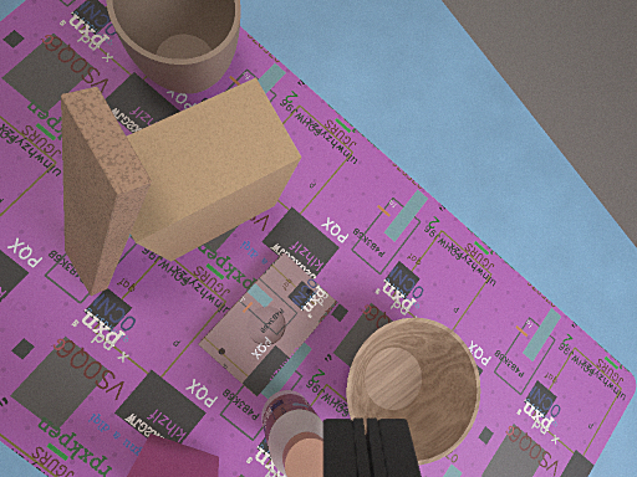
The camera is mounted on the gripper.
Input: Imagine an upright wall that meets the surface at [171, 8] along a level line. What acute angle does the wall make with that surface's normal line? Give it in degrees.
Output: 74
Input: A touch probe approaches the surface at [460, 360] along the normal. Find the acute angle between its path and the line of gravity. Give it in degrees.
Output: 64
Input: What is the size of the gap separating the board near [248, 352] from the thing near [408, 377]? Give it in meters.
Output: 0.043
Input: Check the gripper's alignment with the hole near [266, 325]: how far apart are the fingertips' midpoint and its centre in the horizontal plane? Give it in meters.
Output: 0.004
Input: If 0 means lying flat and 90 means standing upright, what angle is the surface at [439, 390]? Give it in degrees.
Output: 60
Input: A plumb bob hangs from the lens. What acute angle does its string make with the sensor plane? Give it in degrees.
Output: 77
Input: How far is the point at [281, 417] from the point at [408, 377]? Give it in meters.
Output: 0.139
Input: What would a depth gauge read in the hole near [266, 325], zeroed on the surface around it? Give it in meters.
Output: 0.006
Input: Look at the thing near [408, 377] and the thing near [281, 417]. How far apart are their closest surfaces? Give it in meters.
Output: 0.022
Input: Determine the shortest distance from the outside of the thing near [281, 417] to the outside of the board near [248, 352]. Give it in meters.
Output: 0.011
